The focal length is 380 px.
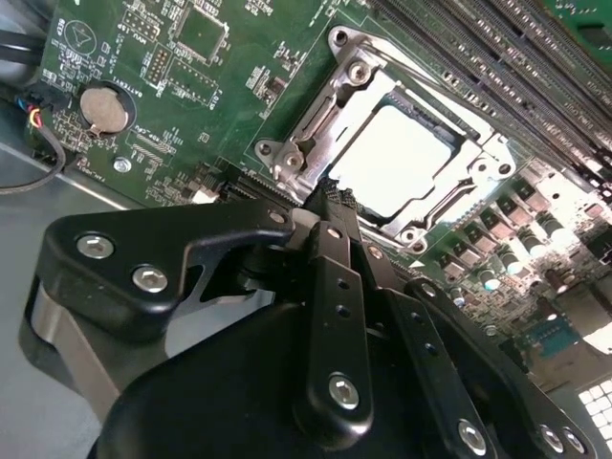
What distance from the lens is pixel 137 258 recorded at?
74mm

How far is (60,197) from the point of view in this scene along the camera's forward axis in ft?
0.56

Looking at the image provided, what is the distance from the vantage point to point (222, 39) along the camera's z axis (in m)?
0.15

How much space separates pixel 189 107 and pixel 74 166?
0.07 meters

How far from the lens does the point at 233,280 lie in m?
0.11

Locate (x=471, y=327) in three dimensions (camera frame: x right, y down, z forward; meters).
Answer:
(0.048, 0.028, 0.107)

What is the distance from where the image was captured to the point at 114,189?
189mm

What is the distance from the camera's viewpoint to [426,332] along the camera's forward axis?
89 mm

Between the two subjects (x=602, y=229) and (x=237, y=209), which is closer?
(x=237, y=209)

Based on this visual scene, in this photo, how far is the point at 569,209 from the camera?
183mm

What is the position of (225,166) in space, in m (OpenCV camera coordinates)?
(-0.037, -0.029, 0.178)

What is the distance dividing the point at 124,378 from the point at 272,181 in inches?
5.08

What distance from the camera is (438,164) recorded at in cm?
16.5

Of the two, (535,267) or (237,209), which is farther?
(535,267)

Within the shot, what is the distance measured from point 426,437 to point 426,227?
0.433 feet

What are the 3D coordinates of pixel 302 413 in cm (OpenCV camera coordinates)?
(0.0, 3.0, 6.0)

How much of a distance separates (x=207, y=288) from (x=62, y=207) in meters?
0.11

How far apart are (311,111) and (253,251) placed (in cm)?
7.7

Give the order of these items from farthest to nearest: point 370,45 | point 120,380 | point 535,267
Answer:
point 535,267 → point 370,45 → point 120,380

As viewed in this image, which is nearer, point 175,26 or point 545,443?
point 545,443

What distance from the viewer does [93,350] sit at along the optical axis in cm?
6.4

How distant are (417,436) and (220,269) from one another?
63 millimetres

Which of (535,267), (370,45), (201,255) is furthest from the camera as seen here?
(535,267)
